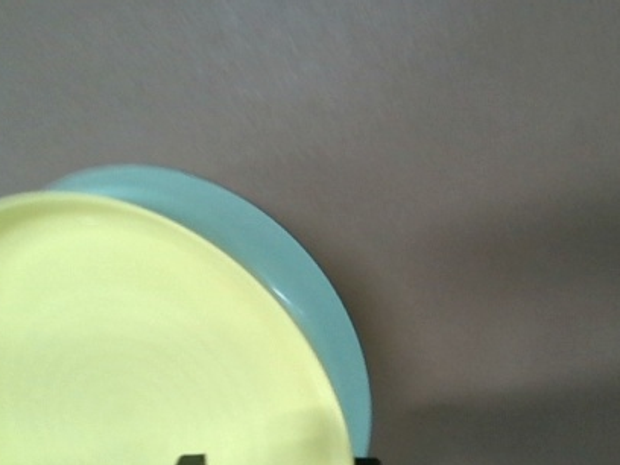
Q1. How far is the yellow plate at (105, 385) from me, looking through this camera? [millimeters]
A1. about 222 mm

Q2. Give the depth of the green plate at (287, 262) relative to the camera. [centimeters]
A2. about 20.4 cm

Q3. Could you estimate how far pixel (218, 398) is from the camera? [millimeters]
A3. about 208 mm

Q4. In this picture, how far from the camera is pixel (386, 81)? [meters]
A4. about 0.191 m

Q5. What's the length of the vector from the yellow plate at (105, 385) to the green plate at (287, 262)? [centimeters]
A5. about 8.7 cm

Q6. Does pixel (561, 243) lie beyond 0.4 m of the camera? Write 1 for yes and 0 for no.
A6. 0

